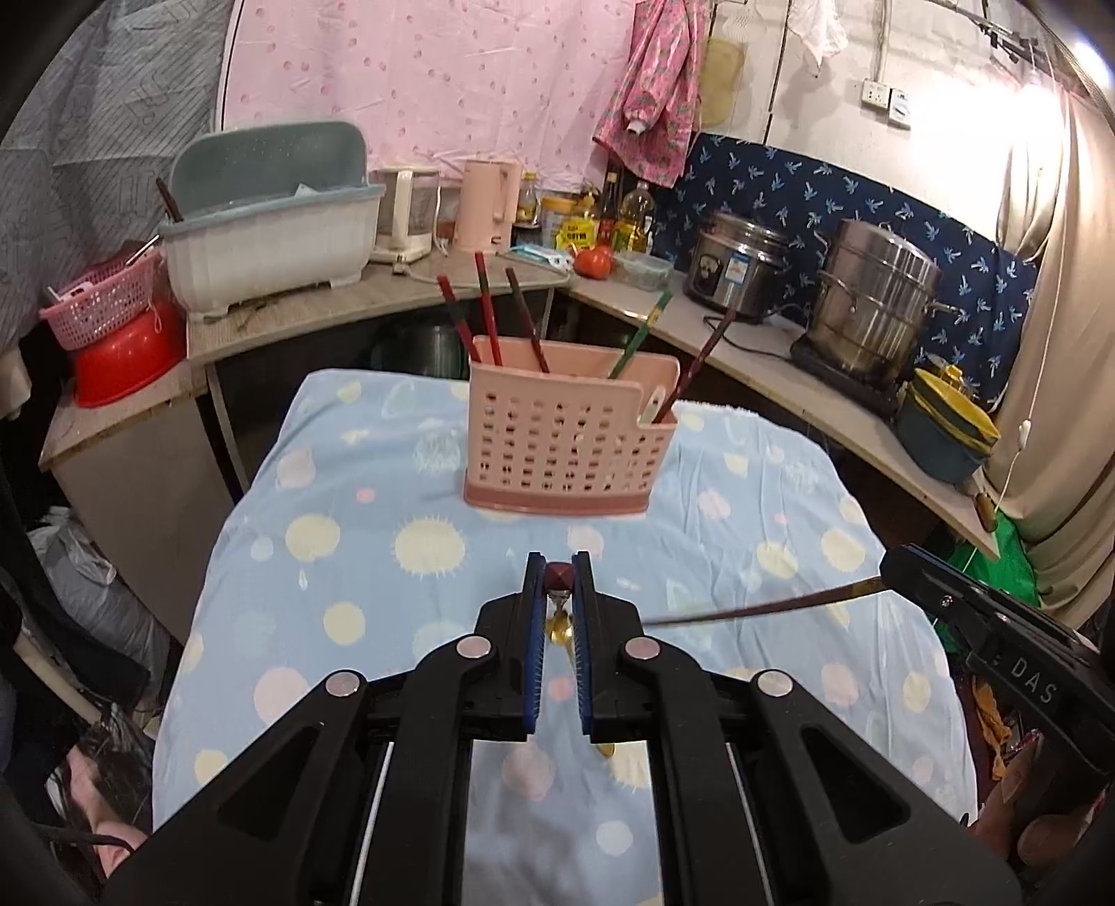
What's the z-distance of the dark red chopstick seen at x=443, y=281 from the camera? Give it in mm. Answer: Somewhere near 265 mm.
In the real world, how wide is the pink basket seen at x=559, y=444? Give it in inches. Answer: Approximately 7.0 in.
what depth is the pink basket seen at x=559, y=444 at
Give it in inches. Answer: Roughly 14.3 in.
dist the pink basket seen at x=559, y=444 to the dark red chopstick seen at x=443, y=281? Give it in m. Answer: I'd say 0.165 m.
